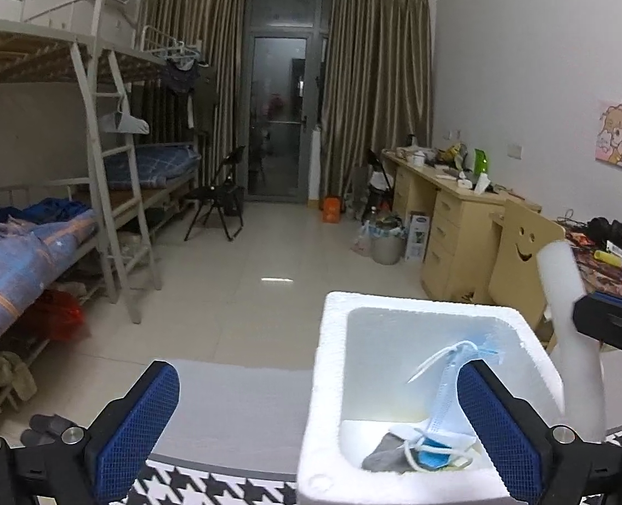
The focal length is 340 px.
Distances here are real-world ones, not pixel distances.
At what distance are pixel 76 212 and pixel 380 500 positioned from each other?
5.786ft

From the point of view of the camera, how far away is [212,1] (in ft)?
9.17

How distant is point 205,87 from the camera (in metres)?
2.93

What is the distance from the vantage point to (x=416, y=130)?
11.118ft

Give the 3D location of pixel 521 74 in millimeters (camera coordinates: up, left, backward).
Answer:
(1205, -1395, -1698)

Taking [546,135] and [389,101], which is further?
[389,101]

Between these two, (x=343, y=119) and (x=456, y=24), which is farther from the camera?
(x=343, y=119)

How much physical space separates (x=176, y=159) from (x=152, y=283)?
1502 millimetres

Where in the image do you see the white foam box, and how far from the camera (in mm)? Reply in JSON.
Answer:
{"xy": [424, 503], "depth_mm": 110}

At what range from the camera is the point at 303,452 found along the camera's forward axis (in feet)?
0.45

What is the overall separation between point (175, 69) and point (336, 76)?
169.6 centimetres

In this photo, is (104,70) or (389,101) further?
(389,101)

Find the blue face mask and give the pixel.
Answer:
[446, 404]

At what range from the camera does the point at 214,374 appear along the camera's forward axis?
38.9cm

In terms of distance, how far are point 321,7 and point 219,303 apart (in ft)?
10.81

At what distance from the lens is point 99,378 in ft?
3.96

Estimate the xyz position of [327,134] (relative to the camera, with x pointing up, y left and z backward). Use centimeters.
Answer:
(125.3, -17.1, -342.9)

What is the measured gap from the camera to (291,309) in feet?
6.21

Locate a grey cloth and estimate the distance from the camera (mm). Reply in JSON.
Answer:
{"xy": [386, 453], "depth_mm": 242}

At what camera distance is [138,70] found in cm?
230.2
